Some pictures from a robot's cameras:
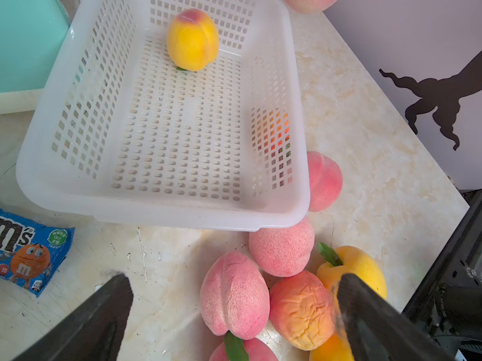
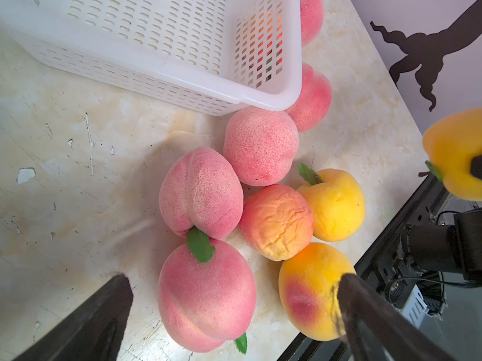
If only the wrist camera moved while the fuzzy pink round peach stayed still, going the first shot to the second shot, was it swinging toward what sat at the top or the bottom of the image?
the bottom
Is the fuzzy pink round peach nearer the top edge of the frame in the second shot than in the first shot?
yes
